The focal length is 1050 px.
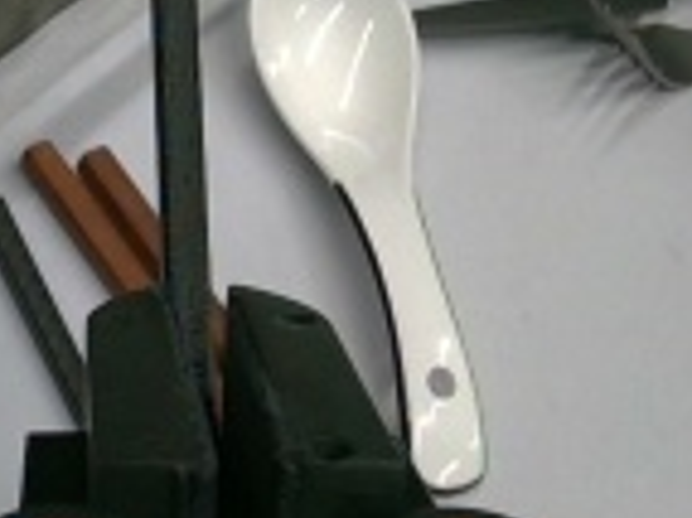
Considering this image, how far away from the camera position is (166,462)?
2.96 inches

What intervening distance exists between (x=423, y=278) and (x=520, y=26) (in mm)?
107

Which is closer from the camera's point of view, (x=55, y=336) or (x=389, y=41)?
(x=55, y=336)

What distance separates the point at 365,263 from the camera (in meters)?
0.241

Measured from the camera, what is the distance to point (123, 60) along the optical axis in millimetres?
251

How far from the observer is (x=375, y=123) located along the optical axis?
0.251m

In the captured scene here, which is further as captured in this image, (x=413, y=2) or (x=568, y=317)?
(x=413, y=2)

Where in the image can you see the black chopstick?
[171,94]

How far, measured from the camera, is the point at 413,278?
224 mm

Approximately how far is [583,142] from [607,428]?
0.272 feet

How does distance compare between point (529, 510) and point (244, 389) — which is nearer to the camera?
point (244, 389)

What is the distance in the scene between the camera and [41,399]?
0.194 metres

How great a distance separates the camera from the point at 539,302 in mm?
252

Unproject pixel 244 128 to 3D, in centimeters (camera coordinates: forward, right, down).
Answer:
(25.2, -2.5, -3.1)

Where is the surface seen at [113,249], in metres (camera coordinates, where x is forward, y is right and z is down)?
(0.212, -0.047, -0.002)

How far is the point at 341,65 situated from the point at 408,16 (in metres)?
0.023

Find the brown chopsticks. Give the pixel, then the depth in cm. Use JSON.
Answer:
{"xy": [113, 215], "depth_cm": 21.9}

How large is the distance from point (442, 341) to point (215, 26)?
0.341 feet

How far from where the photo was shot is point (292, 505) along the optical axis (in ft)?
0.249
